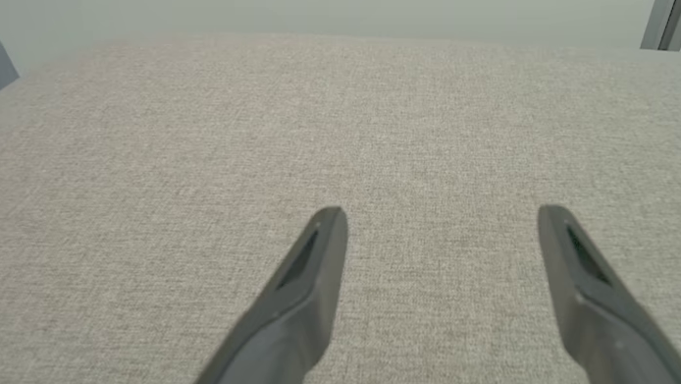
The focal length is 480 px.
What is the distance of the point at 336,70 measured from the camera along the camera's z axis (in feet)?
1.128

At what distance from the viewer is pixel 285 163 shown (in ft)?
0.845

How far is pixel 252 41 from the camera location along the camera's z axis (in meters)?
0.403

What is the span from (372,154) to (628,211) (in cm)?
12.9

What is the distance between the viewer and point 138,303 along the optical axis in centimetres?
20.4

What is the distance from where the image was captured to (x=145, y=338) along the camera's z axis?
19.3cm

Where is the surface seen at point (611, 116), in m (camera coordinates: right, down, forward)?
(0.160, -0.044, 0.261)

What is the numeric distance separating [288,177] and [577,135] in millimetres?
157

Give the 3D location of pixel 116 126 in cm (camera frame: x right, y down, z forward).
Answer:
(-12.6, -3.9, 30.7)

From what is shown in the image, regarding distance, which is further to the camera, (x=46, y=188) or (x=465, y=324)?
(x=46, y=188)

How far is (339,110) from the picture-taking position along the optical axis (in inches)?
11.58

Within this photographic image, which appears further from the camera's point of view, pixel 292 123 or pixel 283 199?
pixel 292 123

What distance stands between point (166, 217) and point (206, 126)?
0.075 metres

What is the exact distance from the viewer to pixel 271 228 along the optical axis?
0.731 ft

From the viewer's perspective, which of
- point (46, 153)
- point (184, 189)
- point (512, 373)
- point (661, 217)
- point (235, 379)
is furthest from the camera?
point (46, 153)

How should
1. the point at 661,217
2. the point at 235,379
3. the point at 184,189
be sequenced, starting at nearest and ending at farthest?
the point at 235,379 → the point at 661,217 → the point at 184,189

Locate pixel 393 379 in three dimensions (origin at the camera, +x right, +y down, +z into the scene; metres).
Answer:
(0.018, 0.062, 0.165)

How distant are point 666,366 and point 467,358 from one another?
0.113 metres

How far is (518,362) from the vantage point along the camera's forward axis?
6.37 inches

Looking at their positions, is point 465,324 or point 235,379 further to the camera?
point 465,324

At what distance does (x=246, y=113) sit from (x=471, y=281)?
175 millimetres

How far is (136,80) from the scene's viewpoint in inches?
14.11

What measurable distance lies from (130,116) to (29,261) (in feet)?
0.367
